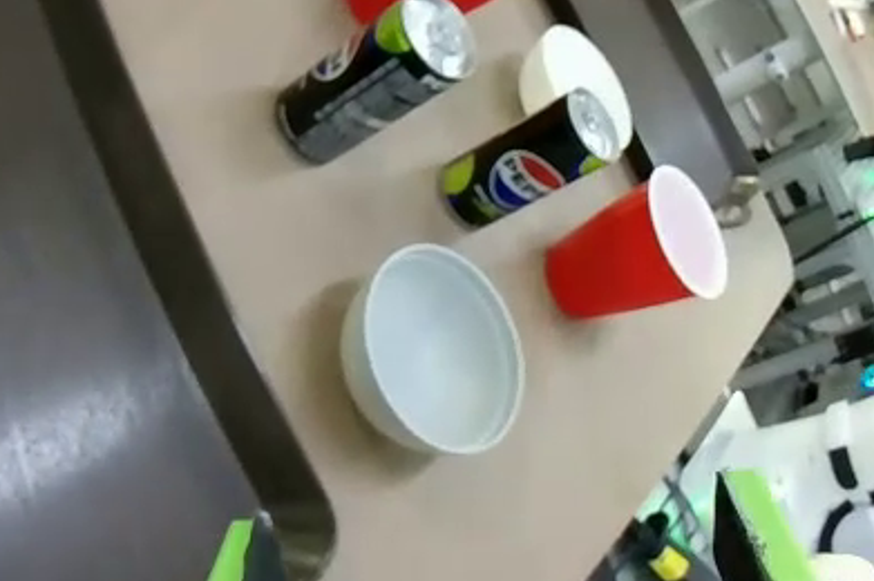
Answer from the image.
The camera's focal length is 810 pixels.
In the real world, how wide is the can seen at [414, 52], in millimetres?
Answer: 47 millimetres wide.
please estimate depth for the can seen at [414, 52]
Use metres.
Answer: I'd say 0.384 metres.
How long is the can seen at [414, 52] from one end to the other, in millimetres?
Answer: Approximately 119 millimetres.
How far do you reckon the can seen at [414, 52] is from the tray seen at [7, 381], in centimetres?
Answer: roughly 23.6 centimetres
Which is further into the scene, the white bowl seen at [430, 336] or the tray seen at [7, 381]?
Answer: I think the white bowl.
